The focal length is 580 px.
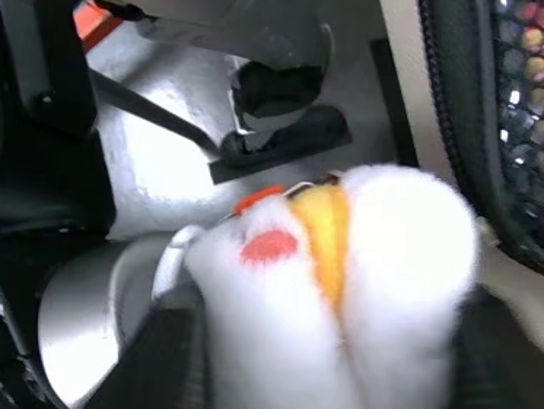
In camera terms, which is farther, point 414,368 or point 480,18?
point 480,18

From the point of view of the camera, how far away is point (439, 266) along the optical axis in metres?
0.081

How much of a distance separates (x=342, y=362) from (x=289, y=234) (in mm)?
20

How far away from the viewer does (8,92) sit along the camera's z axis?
0.647 feet

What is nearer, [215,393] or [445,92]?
[215,393]

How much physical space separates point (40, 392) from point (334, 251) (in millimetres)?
206

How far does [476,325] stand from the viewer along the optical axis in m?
0.078

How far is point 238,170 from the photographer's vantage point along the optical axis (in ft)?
3.650

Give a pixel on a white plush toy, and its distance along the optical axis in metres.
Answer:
(337, 303), 0.079 metres

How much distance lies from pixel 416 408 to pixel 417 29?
8.9 centimetres

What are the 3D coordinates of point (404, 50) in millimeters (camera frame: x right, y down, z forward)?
(32, -37, 141)

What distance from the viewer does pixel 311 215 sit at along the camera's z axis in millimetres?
84

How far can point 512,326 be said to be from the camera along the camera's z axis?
0.078 metres

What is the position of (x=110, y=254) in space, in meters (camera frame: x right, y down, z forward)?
(-0.069, 0.022, 0.243)

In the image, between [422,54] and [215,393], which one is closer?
[215,393]

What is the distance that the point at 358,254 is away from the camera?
7.9 cm

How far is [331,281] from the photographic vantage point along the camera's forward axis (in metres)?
0.080
